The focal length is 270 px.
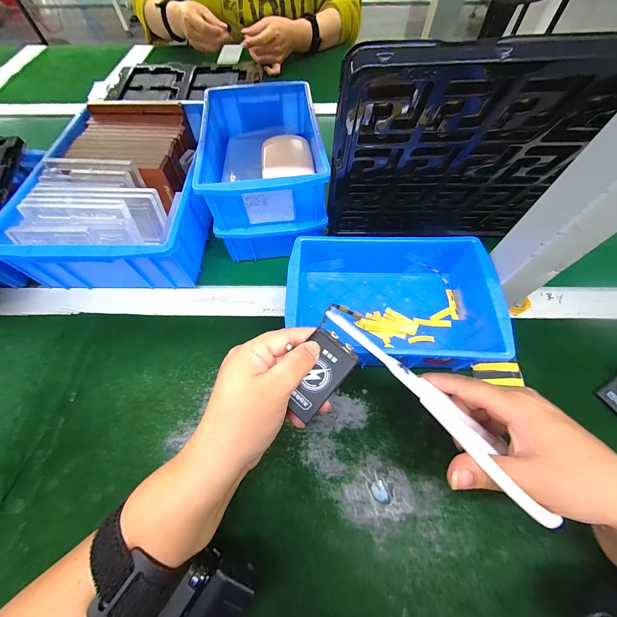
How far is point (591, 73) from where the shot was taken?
0.510 ft

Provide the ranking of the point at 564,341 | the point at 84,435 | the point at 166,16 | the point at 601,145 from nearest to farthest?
the point at 601,145 < the point at 84,435 < the point at 564,341 < the point at 166,16

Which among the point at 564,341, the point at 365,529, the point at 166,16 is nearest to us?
the point at 365,529

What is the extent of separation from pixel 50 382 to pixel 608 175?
1.622 feet

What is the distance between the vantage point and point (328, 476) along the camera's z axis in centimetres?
24.4

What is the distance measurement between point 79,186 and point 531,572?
587 millimetres

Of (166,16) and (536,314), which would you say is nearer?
(536,314)

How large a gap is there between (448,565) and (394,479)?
0.222ft

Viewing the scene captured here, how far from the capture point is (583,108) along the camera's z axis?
0.594 ft

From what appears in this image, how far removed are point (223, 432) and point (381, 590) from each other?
182mm

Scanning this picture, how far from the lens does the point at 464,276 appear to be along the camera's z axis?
298 millimetres

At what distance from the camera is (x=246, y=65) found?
533 mm

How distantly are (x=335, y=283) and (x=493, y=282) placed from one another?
163 mm

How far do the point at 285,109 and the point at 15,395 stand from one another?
457mm

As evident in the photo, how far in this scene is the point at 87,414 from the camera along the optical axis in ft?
0.876

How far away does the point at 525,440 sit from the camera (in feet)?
0.574

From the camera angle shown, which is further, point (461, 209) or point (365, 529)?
point (461, 209)

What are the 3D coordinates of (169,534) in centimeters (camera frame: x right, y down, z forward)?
(-7.9, 12.8, 15.3)

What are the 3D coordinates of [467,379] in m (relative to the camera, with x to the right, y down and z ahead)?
(0.124, 0.056, 0.211)

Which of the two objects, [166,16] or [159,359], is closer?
[159,359]

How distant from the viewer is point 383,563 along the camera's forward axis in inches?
8.46

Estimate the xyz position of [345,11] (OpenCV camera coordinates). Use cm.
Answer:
(8.8, -70.7, 64.4)

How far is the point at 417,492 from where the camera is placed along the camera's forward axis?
0.778 ft
